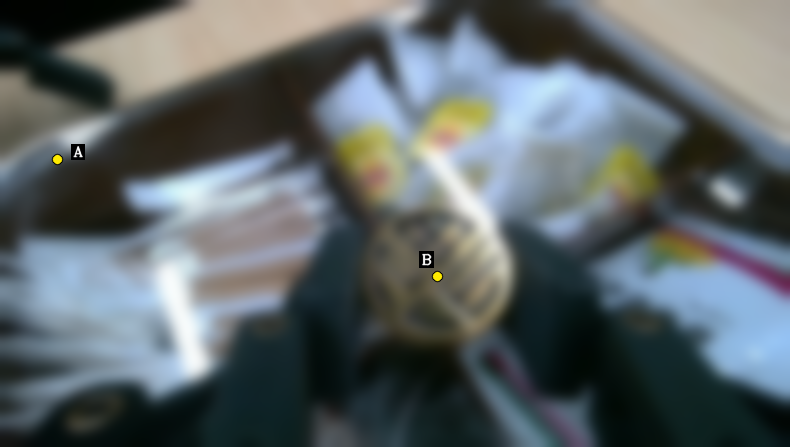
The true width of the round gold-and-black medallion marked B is 3.1 cm.
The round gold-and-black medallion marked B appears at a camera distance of 8.6 cm.
